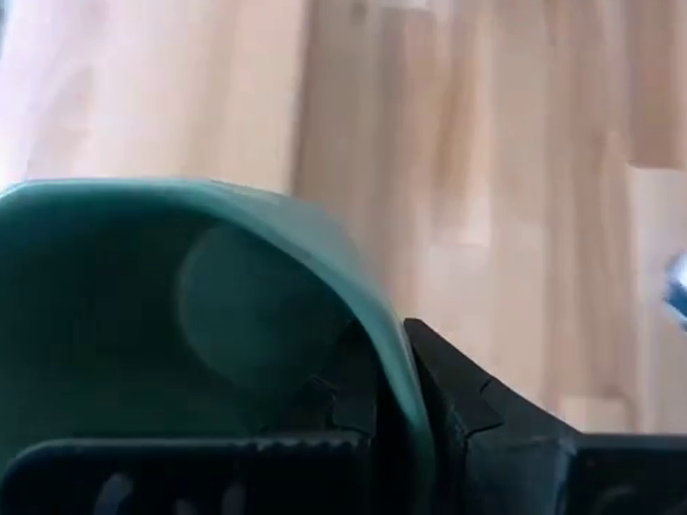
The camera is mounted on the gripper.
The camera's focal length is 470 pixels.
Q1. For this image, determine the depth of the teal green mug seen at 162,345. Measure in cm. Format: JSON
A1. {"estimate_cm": 14.4}

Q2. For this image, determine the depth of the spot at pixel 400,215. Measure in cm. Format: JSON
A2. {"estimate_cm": 29.9}

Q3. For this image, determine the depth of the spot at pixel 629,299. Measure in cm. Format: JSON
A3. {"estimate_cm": 27.5}

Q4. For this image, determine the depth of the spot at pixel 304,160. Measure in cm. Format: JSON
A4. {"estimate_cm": 31.3}

